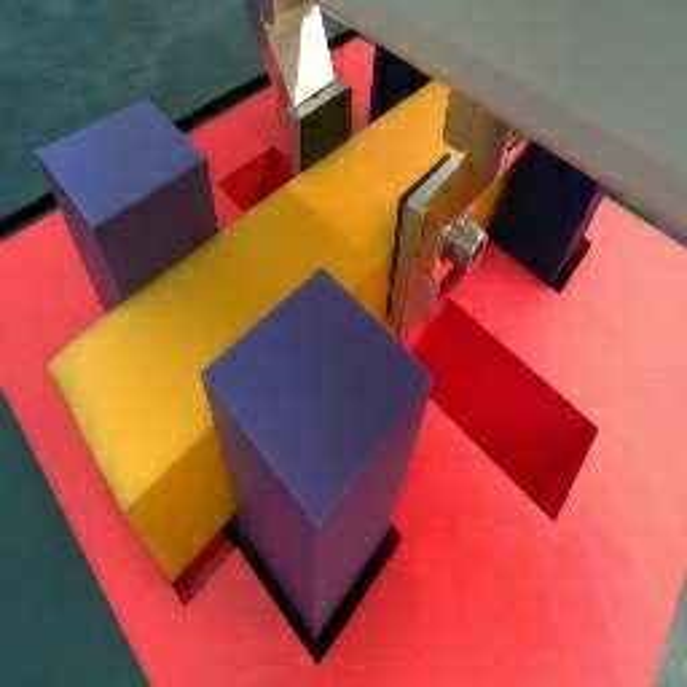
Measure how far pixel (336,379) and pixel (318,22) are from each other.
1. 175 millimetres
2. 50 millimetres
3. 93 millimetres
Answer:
3
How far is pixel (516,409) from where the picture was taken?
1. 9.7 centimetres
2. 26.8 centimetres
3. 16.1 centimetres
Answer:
3
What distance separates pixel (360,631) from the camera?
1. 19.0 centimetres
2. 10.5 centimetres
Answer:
2
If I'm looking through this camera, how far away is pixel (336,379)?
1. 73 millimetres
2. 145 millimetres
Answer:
1
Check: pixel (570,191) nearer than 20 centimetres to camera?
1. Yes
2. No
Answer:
1
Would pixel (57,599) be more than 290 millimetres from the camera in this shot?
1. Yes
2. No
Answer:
2
